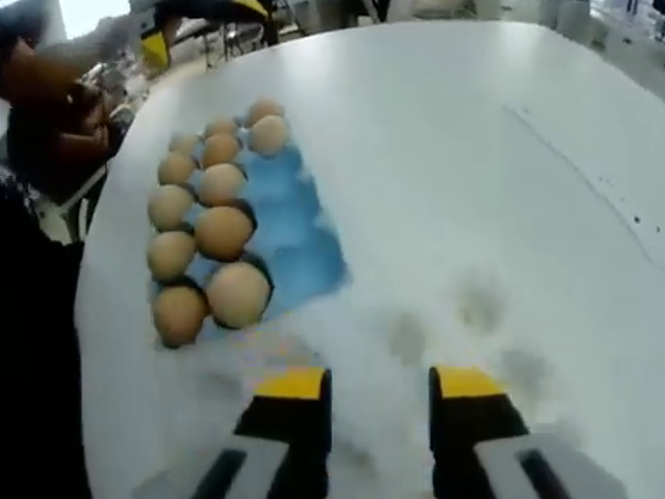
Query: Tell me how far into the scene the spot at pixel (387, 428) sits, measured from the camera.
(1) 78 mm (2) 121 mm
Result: (2) 121 mm
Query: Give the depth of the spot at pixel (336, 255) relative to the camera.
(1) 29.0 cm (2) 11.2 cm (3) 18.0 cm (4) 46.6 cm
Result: (3) 18.0 cm
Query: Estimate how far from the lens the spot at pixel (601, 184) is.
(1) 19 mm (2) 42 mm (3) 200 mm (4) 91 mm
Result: (3) 200 mm
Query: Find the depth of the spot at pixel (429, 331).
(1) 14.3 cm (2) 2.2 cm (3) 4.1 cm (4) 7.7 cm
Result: (1) 14.3 cm
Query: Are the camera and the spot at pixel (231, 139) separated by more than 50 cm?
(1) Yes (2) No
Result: (2) No
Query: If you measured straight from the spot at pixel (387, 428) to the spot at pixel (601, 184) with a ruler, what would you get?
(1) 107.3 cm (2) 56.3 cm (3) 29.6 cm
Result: (3) 29.6 cm
